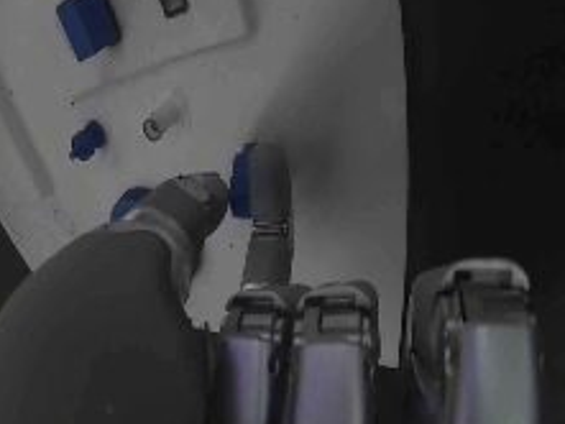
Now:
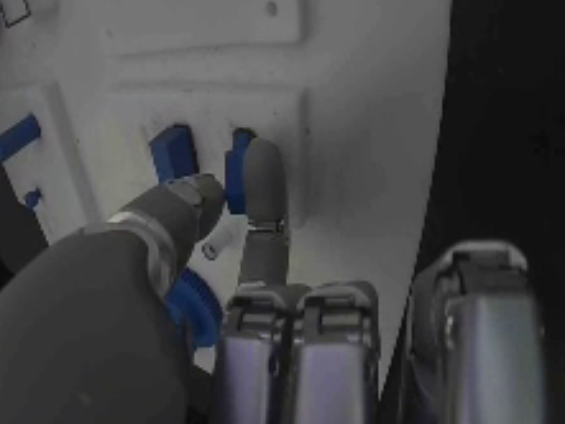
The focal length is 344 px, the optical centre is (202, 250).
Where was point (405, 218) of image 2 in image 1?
out of view
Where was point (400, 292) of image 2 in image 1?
[391, 71]
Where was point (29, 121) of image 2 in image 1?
out of view
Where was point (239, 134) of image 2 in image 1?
out of view
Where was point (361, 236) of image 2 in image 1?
[321, 11]
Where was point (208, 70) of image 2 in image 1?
out of view
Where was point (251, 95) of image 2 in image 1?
out of view
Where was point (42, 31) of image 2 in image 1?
out of view
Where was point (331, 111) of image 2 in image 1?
out of view
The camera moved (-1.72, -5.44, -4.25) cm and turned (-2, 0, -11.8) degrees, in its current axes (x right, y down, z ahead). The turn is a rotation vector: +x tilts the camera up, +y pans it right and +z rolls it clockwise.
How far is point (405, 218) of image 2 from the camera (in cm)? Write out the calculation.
Match in image 1: out of view, so can't triangulate
Depth by eye ≈ 12.6 cm
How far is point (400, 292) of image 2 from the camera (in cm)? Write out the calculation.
Match in image 1: (391, 71)
Lens distortion: too large to triangulate
Depth by eye ≈ 14.3 cm
